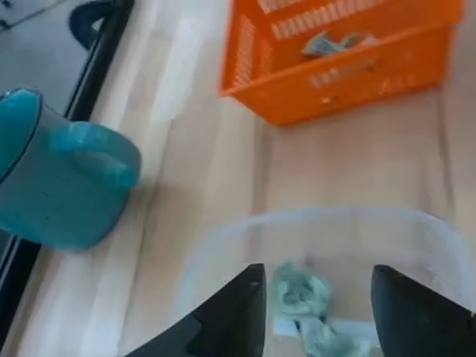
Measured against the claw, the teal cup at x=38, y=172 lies left.
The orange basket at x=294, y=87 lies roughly 0.165 m from the fingertips.
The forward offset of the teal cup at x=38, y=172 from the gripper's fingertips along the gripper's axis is 0.158 m.
